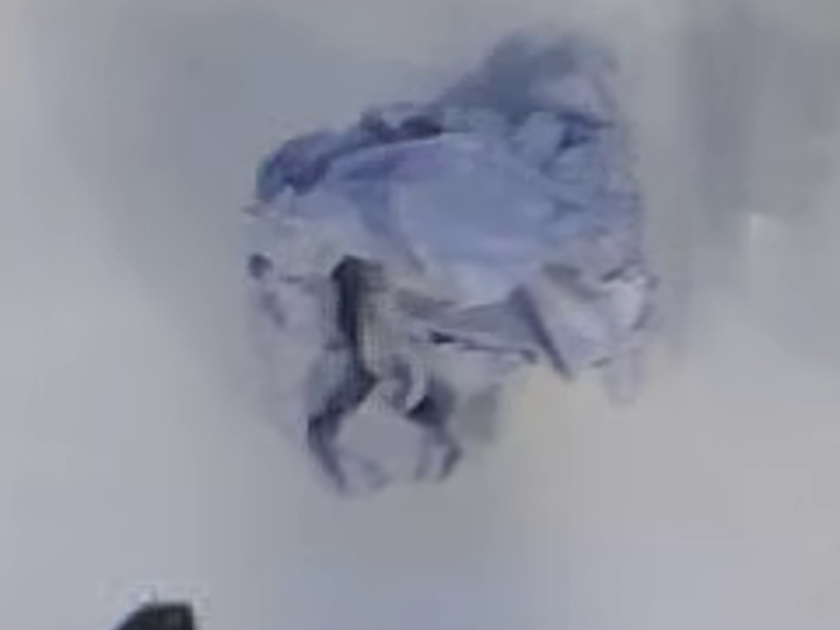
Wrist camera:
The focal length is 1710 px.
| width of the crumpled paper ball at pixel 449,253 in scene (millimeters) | 69 |
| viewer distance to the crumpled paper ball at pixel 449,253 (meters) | 0.24 |
